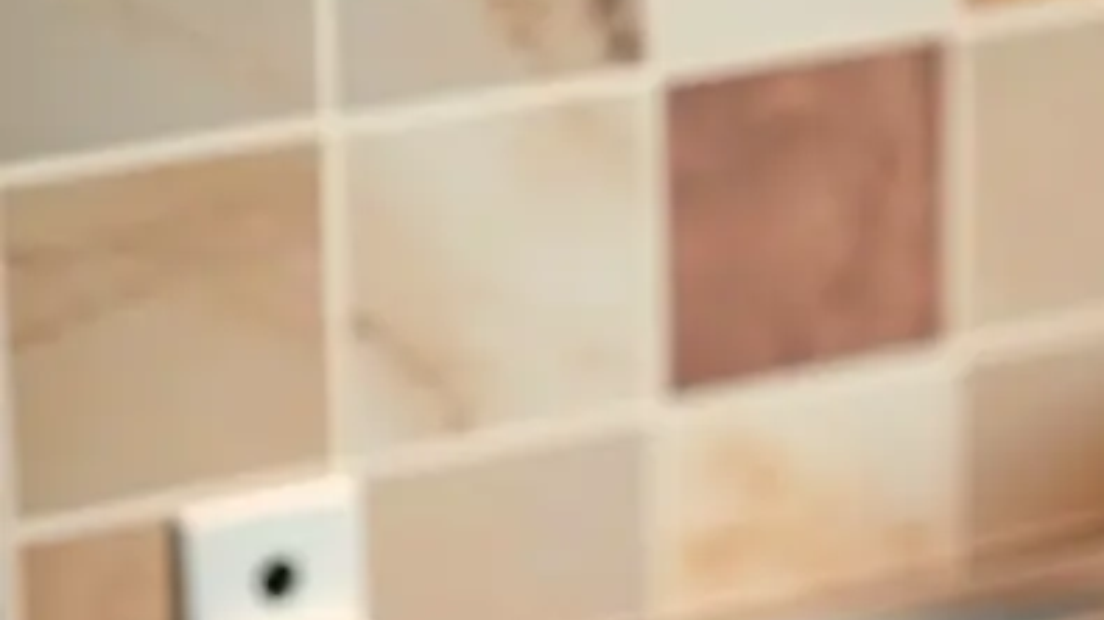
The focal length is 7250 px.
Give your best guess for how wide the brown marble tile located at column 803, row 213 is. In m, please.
0.10 m
